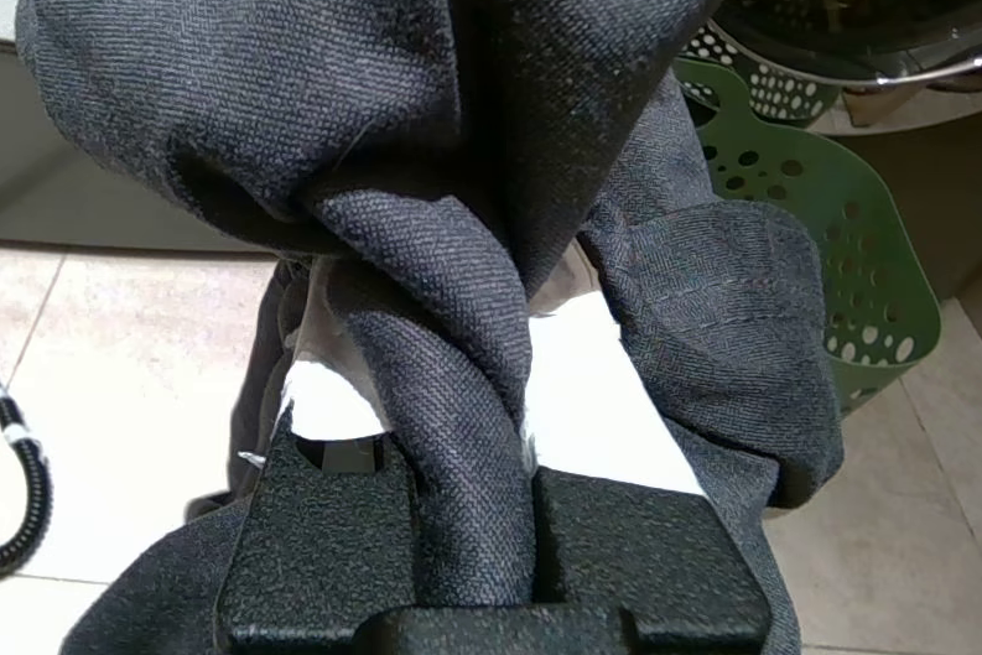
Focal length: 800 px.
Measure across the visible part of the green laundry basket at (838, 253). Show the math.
Real size ~ 27.7 cm
Edges: (733, 72), (906, 369)
Apparent size = sqrt((906 - 733)**2 + (369 - 72)**2) = 344 px
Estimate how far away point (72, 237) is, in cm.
91.7
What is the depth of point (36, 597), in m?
0.679
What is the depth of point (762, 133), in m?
0.722
